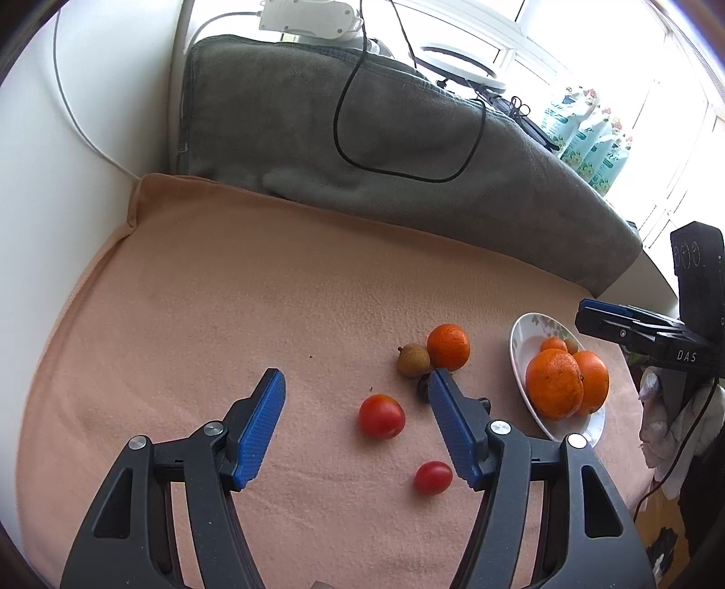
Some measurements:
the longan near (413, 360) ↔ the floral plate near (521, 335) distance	150 mm
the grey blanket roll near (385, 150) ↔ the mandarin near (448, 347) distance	209 mm
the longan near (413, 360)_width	27 mm
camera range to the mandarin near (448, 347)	215 mm
